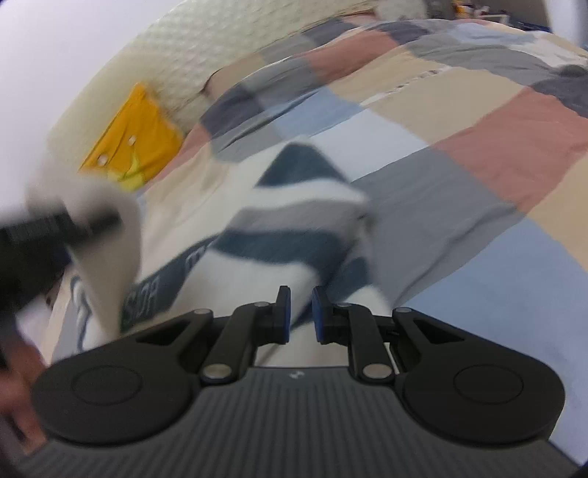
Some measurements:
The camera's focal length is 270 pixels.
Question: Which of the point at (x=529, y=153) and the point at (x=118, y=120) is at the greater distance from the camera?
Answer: the point at (x=118, y=120)

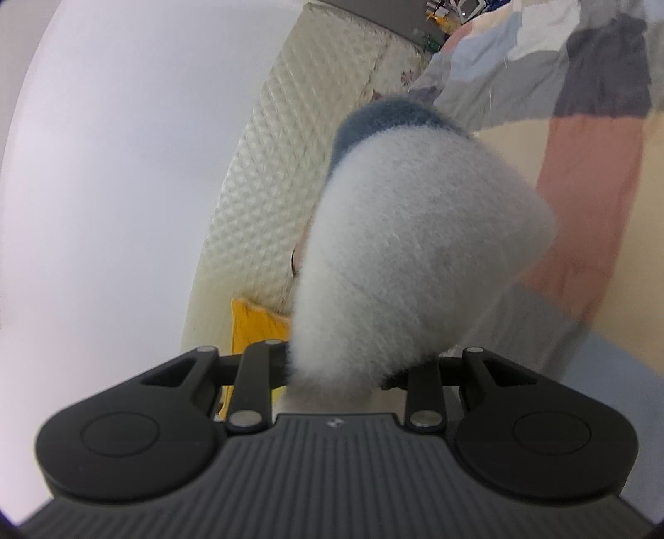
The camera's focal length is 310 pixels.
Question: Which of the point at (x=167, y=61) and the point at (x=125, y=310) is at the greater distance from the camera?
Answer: the point at (x=125, y=310)

